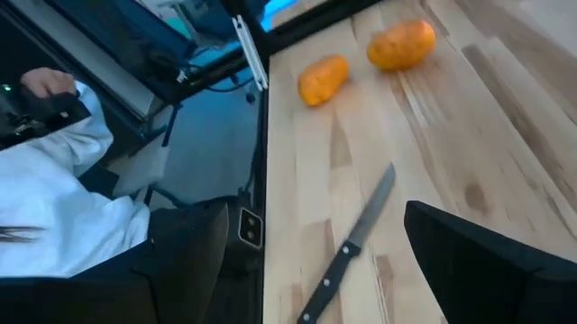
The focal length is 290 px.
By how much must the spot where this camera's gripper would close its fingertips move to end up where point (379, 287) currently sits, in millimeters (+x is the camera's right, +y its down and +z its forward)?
(74, 108, 183)

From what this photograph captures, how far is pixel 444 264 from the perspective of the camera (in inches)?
3.29

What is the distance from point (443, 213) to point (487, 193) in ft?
0.813

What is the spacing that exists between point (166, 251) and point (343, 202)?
0.313 meters

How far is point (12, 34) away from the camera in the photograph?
197.6 cm

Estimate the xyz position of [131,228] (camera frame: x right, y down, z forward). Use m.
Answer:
(-0.410, 0.164, 0.725)

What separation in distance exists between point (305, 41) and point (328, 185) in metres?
0.371

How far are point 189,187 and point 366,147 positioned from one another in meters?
1.613

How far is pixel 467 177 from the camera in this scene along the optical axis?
0.309m

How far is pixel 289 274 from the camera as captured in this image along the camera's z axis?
1.132 feet

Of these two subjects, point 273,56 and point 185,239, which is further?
point 273,56

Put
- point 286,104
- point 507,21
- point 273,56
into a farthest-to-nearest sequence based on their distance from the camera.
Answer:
point 273,56
point 286,104
point 507,21

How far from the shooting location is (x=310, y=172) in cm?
41.5

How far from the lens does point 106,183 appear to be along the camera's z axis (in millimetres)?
880

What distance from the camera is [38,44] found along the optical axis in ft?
6.769

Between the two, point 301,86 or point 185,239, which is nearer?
point 185,239

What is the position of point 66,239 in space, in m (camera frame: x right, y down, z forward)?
(-0.470, 0.158, 0.591)

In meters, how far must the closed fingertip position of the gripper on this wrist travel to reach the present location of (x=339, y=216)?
0.255

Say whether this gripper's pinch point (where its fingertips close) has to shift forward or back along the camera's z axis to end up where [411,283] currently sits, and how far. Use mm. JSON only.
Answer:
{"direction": "forward", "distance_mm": 171}

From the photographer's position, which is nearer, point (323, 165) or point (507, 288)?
point (507, 288)

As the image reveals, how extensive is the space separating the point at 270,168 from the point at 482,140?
0.286 meters

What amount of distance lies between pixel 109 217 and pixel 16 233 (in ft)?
0.579

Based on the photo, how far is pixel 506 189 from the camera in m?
0.285

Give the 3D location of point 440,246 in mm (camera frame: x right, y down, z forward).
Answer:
(43, 24, 85)

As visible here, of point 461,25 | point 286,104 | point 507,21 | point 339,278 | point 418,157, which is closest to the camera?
point 339,278

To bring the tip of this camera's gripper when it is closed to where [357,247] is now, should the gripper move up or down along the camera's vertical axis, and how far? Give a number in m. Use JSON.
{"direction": "down", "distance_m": 0.073}

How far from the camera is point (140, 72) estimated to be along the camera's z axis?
65.7cm
